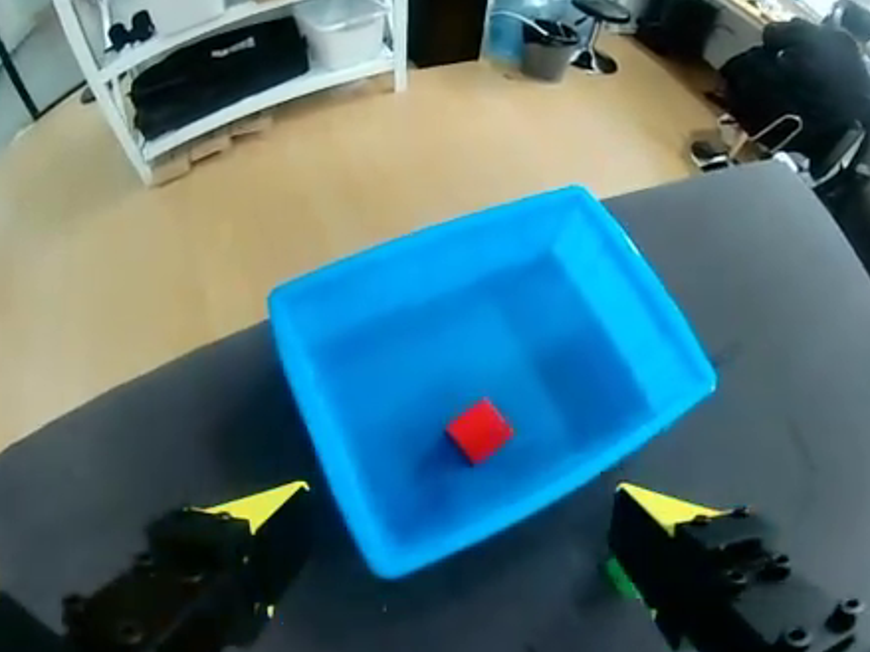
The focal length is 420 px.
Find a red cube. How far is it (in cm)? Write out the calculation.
Location: (478, 433)
Edge pixels: (460, 447), (500, 415)
Size in the image = sqrt((500 - 460)^2 + (447 - 415)^2) = 51 px
Actual size ≈ 3.0 cm
Distance = focal length * actual size / size in the image = 420 * 3.0 / 51 = 24.7 cm
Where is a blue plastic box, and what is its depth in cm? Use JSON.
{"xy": [528, 308], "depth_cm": 30.8}
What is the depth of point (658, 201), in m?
0.380
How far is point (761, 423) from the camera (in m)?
0.291
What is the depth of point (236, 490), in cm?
24.1
